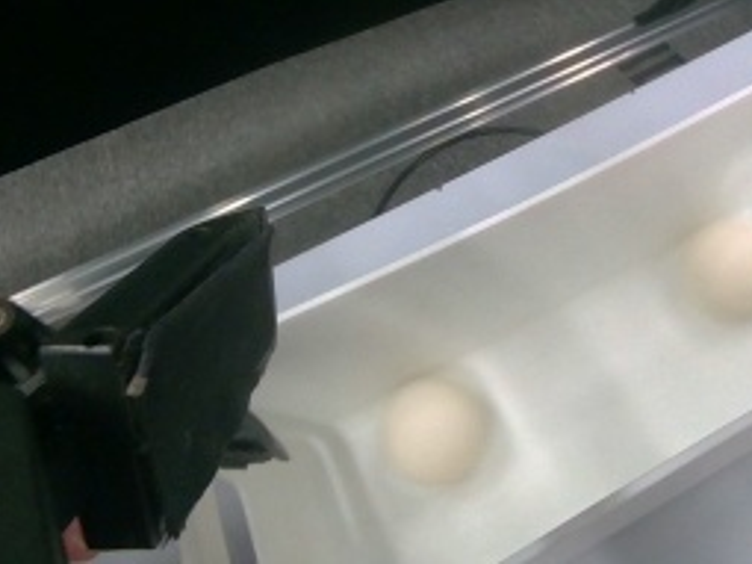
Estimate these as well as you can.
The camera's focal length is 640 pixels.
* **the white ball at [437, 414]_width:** 4.4 cm
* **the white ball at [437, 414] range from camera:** 27.2 cm
